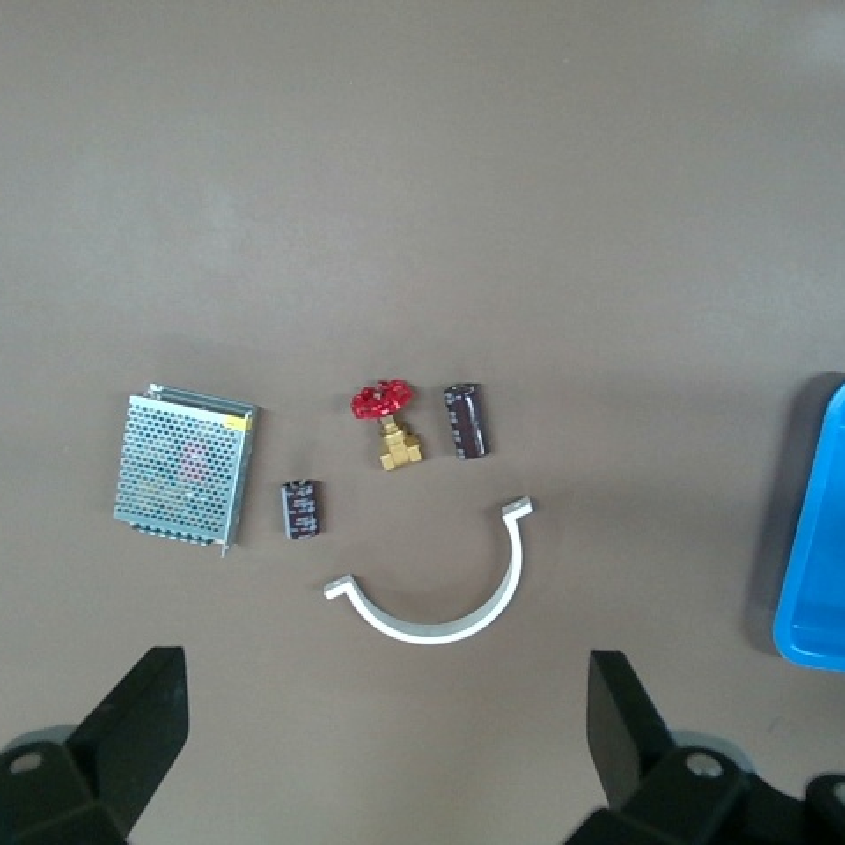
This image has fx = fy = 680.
<question>Find the gripper displacement, left-right and up-down in the camera view, that aligns it with the dark brown cylindrical capacitor @ (462, 396). Give it in millimetres.</question>
<answer>right 36; up 54</answer>
<question>Can you see if the small black block-shaped component @ (301, 493) is left of the fingertips? Yes or no?</question>
<answer>Yes</answer>
<question>How far past the fingertips, in the pointing direction, is the small black block-shaped component @ (301, 493), in millimetres? Digits only.</question>
<answer>422</answer>
